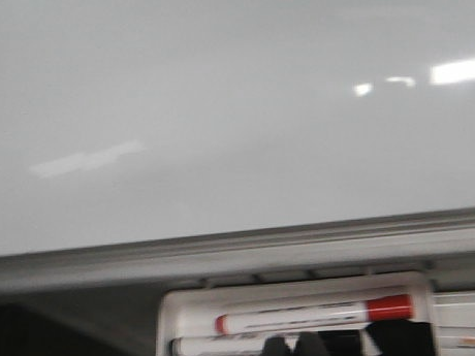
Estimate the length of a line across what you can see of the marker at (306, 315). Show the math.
True span ≈ 14.3 cm
Opposite edges: (215, 325), (411, 305)
Span in the image = √((411 − 215)² + (325 − 305)²) = 197 px
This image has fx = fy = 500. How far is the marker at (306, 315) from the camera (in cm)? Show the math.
Distance = focal length × true span / span in the image = 500 × 14.3 / 197 = 36.3 cm
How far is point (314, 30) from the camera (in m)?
0.180
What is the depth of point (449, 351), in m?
0.354
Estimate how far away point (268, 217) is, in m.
0.211
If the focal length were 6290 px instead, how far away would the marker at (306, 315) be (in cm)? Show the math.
Distance = focal length × true span / span in the image = 6290 × 14.3 / 197 = 456.6 cm
